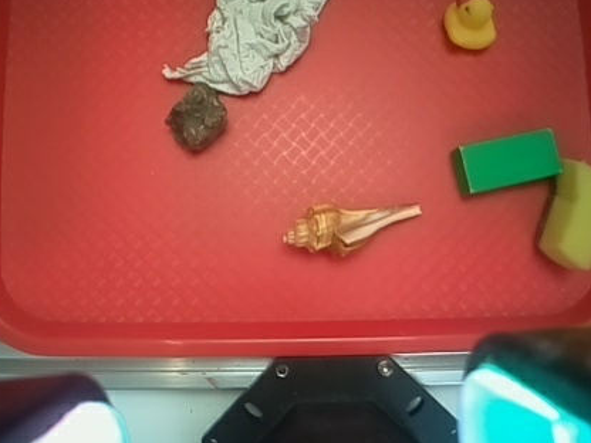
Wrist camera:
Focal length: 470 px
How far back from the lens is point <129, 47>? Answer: The distance between the lens and point <129, 47> is 28.8 cm.
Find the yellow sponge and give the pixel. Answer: <580, 215>
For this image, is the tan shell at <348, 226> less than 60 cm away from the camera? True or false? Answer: True
